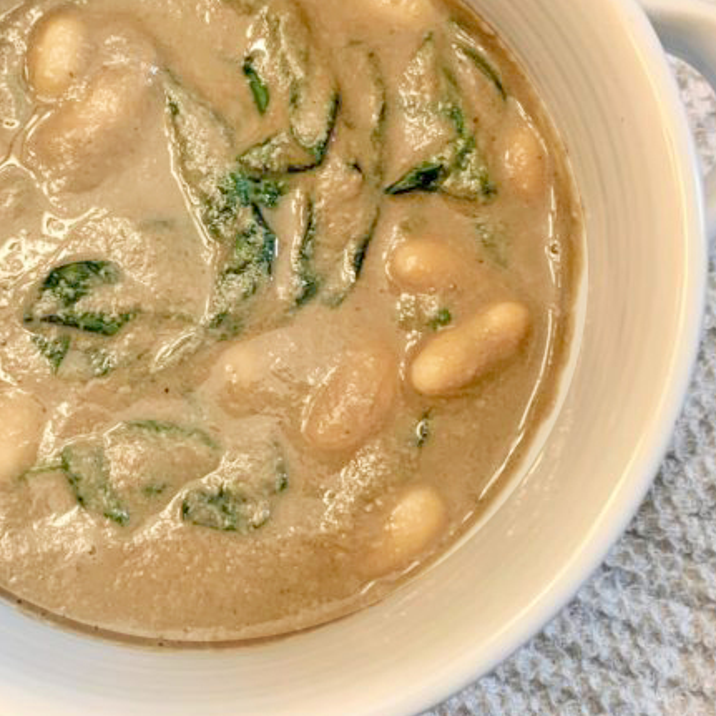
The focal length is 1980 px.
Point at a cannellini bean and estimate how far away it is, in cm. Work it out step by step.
Pixel: (469, 349)
Edges: (412, 386), (527, 313)
Span in the image = sqrt((527 - 412)^2 + (386 - 313)^2) = 136 px
Real span: about 1.9 cm
Distance = focal length * real span / span in the image = 1980 * 1.9 / 136 = 27.7 cm
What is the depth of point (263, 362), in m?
0.272
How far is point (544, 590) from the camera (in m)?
0.252
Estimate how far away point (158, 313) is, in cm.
27.4
